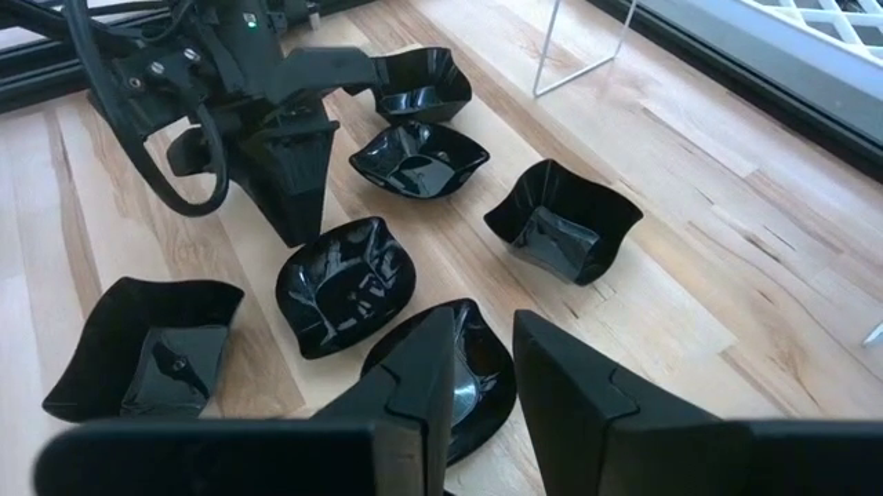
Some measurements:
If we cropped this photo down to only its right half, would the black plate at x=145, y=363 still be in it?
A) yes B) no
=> B
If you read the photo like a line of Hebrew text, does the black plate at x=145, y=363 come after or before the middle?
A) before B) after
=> B
